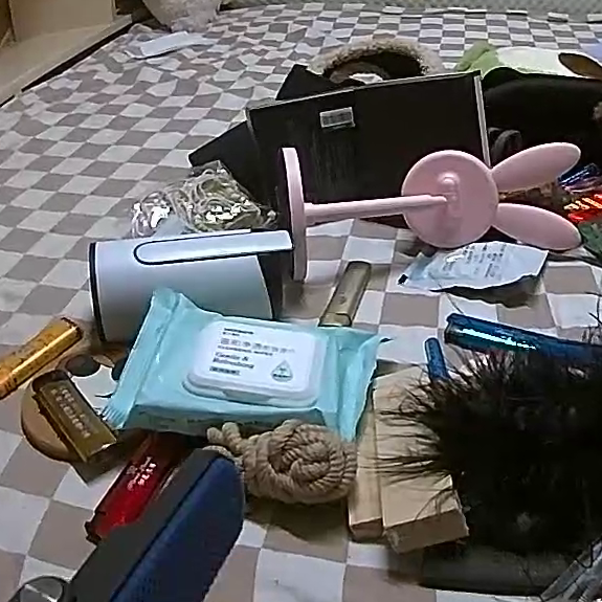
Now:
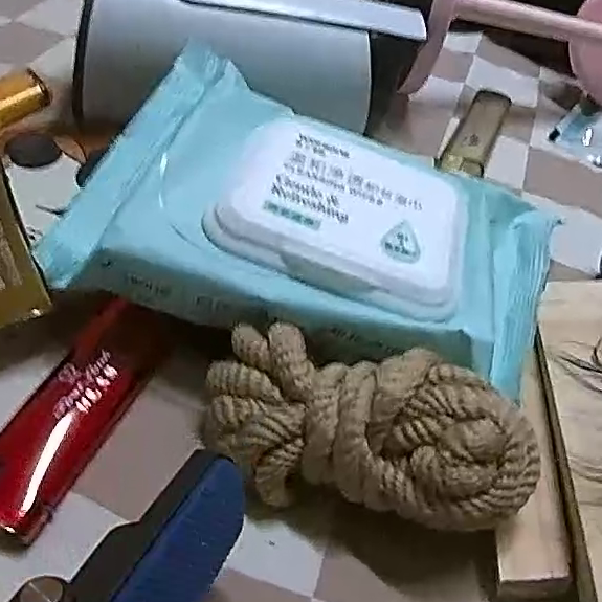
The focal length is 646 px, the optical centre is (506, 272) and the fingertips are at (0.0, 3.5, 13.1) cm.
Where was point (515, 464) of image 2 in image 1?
[336, 460]
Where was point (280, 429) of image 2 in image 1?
[232, 468]
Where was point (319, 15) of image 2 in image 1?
[225, 250]
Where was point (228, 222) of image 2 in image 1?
[195, 381]
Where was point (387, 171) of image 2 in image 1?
[275, 336]
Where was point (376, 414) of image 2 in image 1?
[271, 450]
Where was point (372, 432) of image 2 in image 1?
[271, 459]
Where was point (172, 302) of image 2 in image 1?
[176, 425]
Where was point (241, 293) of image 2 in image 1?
[207, 413]
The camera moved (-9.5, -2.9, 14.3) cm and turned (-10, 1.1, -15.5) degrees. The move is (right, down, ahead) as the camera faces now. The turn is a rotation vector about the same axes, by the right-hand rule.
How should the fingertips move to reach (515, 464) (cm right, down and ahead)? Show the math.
Same point in image 1: (336, 460)
Lens distortion: too large to triangulate
Estimated depth ~ 13.3 cm
Right of the camera = (x - centre x) * depth / focal length = (515 - 506) * 13.3 / 646 = 0.2 cm
Down from the camera = (y - centre y) * depth / focal length = (464 - 272) * 13.3 / 646 = 4.0 cm
Offset = (right, down, depth) - fingertips = (0.2, 4.0, 13.3) - (0.0, 3.5, 13.1) = (0.2, 0.5, 0.2) cm
Between the fingers? yes
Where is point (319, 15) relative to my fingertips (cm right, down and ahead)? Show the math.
Same point in image 1: (225, 250)
Lens distortion: too large to triangulate
Estimated depth ~ 22.1 cm
Right of the camera ~ -7.0 cm
Down from the camera ~ -9.7 cm
Offset = (right, down, depth) - fingertips = (-7.0, -9.7, 22.1) - (0.0, 3.5, 13.1) = (-7.0, -13.2, 9.0) cm
Between the fingers? no
